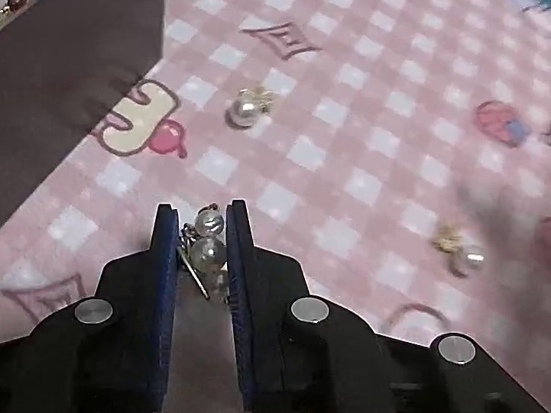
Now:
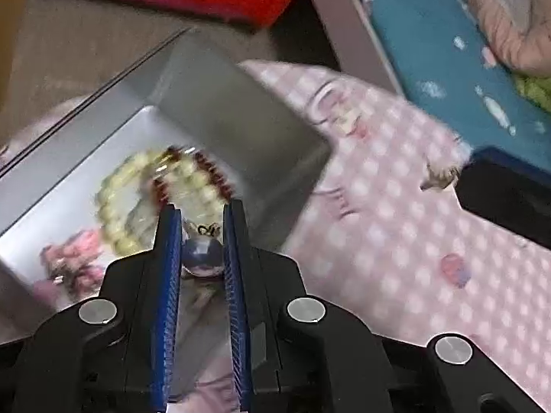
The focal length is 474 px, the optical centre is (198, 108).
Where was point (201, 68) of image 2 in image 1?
out of view
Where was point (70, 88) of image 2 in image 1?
hidden
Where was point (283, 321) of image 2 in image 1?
on the gripper
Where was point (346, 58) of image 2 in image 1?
out of view
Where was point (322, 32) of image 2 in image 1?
out of view
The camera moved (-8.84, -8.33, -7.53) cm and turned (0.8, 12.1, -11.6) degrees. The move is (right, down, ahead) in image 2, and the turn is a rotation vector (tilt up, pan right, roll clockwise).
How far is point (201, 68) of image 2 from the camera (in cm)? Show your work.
Same point in image 1: out of view, so can't triangulate
Depth ~ 23.8 cm
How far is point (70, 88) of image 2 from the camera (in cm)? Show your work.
Same point in image 1: hidden, so can't triangulate
Depth ~ 114.1 cm
